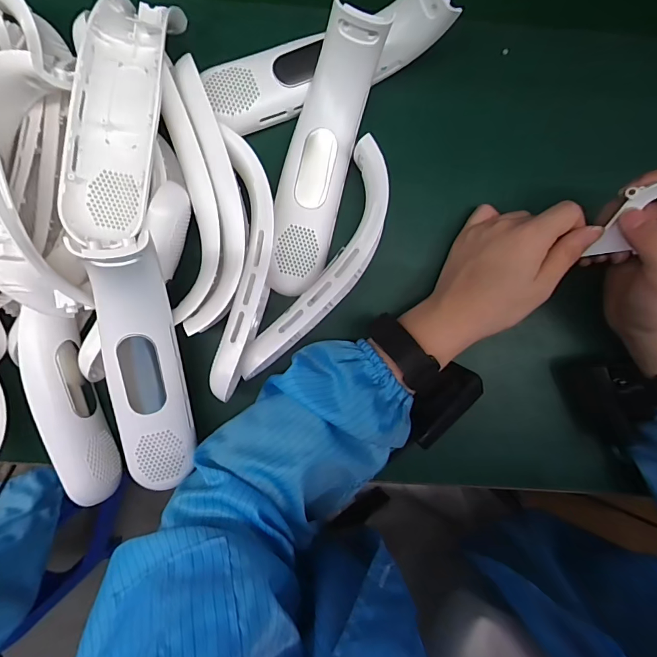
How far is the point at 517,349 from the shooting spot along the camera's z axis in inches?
13.94

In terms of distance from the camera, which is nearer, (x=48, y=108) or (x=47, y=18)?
(x=48, y=108)

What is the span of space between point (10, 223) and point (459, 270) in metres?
0.29

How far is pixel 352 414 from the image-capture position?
10.43 inches

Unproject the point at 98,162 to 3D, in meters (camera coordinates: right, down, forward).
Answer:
(-0.155, -0.111, 0.269)

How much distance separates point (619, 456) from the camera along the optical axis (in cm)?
33.6

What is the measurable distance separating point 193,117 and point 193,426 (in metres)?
0.23

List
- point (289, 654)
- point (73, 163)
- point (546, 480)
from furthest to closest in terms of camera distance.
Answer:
point (546, 480) > point (73, 163) > point (289, 654)

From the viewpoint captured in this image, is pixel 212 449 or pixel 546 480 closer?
pixel 212 449

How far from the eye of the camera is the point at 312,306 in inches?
11.43

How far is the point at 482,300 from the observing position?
0.28 metres

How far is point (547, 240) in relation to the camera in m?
0.28

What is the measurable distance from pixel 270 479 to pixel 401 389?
0.11 m

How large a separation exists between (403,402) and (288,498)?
10.3cm

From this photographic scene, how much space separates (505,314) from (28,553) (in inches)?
31.65

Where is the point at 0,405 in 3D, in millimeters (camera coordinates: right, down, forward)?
(-256, 60, 312)

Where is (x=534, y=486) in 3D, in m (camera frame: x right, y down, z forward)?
(0.184, 0.142, 0.359)

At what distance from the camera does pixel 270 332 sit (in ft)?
0.97

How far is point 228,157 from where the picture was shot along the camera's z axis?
0.28m

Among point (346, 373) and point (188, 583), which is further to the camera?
point (346, 373)

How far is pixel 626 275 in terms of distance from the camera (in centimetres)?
28.5

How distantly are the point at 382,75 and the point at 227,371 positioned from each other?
257 mm

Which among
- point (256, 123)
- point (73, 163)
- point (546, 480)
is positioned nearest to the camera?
point (73, 163)
